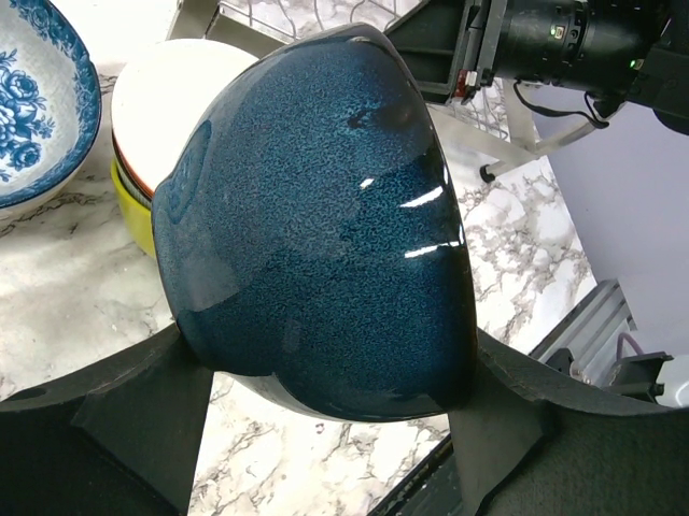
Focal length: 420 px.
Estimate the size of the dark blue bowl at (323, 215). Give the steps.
Real span: about 9.1 cm
Edge pixels: (266, 56), (351, 419)
Apparent span = sqrt((351 - 266)^2 + (419 - 56)^2) = 373 px
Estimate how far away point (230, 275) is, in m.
0.093
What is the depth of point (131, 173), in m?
0.209
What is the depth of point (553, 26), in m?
0.273
